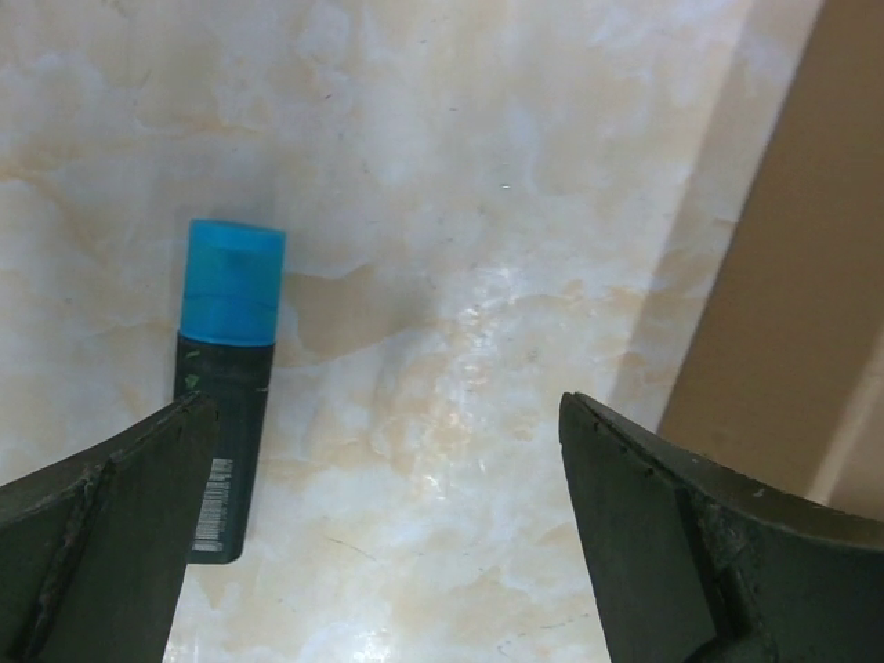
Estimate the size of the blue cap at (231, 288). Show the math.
True span ≈ 3.3 cm
Edges: (226, 344), (238, 223)
Span in the image = √((238 − 226)² + (344 − 223)²) = 122 px
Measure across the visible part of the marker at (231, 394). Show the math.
True span ≈ 2.6 cm
Edges: (174, 388), (266, 398)
Span in the image = √((266 − 174)² + (398 − 388)²) = 93 px
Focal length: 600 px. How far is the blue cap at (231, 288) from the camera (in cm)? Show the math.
Distance = focal length × true span ÷ span in the image = 600 × 3.3 ÷ 122 = 16.2 cm
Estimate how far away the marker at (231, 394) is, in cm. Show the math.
Distance = focal length × true span ÷ span in the image = 600 × 2.6 ÷ 93 = 16.8 cm
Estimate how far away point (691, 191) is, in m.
0.201
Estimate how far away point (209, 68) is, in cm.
16.1
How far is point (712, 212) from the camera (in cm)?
20.4
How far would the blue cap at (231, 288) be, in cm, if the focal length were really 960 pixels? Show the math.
Distance = focal length × true span ÷ span in the image = 960 × 3.3 ÷ 122 = 26.0 cm
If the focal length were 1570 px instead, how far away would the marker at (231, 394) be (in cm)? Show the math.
Distance = focal length × true span ÷ span in the image = 1570 × 2.6 ÷ 93 = 43.9 cm
